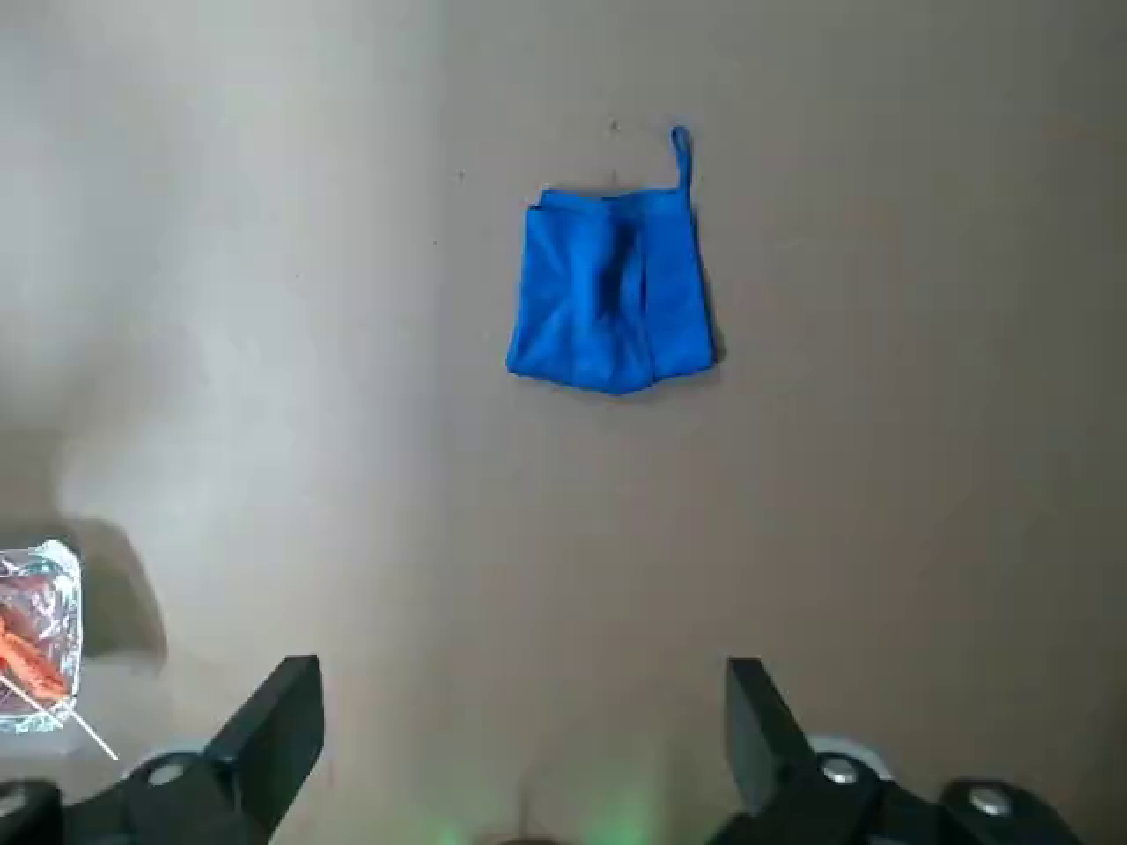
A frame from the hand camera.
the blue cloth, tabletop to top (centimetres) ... 2.8
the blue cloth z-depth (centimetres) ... 52.9
